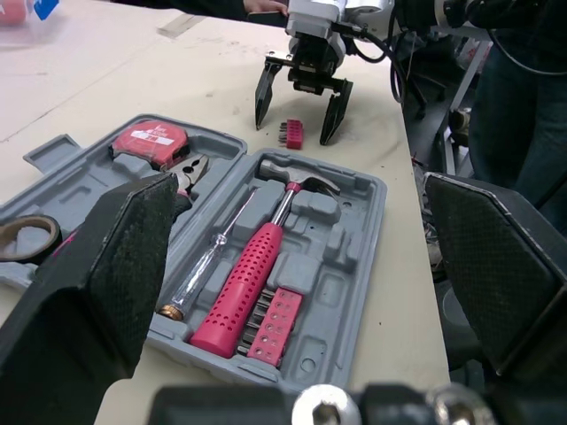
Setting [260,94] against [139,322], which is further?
[260,94]

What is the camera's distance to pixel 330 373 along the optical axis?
0.174m

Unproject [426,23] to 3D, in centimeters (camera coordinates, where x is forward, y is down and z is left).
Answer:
(35.0, -19.7, -14.7)

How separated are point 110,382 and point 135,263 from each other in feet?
0.078

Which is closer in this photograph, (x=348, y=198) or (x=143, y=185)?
(x=143, y=185)

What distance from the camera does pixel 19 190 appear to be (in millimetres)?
290

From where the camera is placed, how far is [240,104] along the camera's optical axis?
0.445m

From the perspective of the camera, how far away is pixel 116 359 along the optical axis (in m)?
0.066

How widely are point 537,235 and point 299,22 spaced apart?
325mm

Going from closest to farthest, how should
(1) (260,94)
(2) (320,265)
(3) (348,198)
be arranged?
1. (2) (320,265)
2. (3) (348,198)
3. (1) (260,94)

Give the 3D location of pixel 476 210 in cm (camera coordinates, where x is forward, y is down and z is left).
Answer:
(7.5, -0.1, -4.2)

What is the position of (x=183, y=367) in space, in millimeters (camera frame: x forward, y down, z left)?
(181, 80, 52)

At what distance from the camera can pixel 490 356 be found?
71 mm

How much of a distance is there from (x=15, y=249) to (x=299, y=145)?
10.14 inches

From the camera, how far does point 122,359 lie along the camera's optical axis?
0.067 metres

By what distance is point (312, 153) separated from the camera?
1.201 feet

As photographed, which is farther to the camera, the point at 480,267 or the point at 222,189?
the point at 222,189

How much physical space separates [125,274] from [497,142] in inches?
38.35

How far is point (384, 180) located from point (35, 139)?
359 mm

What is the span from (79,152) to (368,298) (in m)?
0.258

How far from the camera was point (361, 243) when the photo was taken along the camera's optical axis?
250 millimetres

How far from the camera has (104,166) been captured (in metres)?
0.300

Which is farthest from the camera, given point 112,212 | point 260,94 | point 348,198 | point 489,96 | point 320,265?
point 489,96
